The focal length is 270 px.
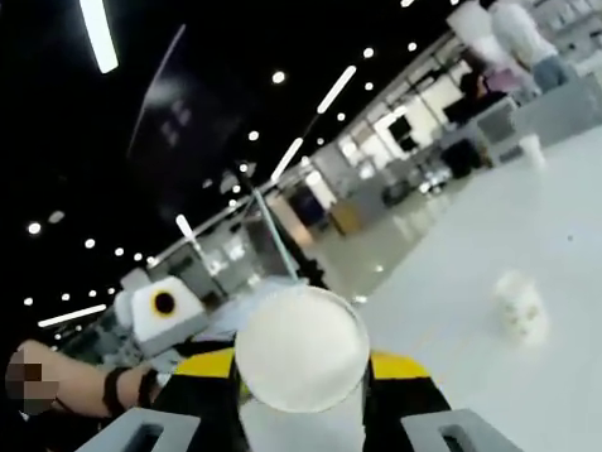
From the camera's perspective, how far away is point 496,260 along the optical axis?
1.374ft

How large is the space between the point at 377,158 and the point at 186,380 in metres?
5.79

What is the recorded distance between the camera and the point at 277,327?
100 mm

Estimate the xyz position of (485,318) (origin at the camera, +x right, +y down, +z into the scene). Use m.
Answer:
(0.280, 0.138, 0.319)

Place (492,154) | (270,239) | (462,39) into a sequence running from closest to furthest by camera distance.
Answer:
(270,239) → (492,154) → (462,39)

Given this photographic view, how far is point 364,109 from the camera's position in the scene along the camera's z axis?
210.10 inches

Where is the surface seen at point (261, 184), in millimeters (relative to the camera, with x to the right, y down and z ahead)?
(-882, -932, 5987)

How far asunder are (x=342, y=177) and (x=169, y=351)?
5.59 meters

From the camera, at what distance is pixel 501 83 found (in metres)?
1.83

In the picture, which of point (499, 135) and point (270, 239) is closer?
point (270, 239)

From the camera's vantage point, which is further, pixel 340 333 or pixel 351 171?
pixel 351 171

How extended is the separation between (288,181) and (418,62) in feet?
13.17

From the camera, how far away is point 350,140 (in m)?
5.47

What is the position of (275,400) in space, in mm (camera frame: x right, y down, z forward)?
(-9, 62, 80)

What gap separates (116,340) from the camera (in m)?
4.45

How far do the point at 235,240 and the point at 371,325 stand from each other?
18.823ft

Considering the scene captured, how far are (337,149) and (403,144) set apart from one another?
5.033 feet

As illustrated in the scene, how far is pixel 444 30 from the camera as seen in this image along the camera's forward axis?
3762 mm

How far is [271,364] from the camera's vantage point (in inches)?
3.52

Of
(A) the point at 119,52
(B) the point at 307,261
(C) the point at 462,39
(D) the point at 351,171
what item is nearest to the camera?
(B) the point at 307,261

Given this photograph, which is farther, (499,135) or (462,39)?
(462,39)

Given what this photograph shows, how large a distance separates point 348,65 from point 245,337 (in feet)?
15.40

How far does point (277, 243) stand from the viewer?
2.038ft
